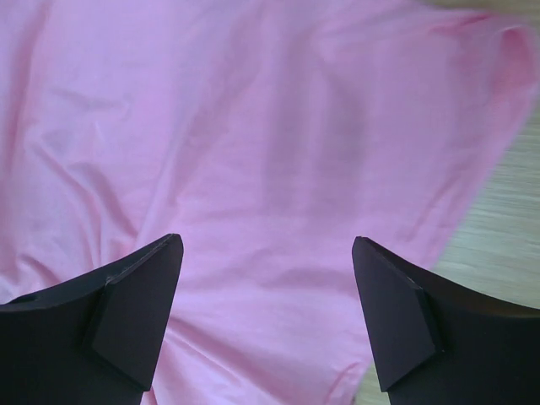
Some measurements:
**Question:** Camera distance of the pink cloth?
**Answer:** 25.2 centimetres.

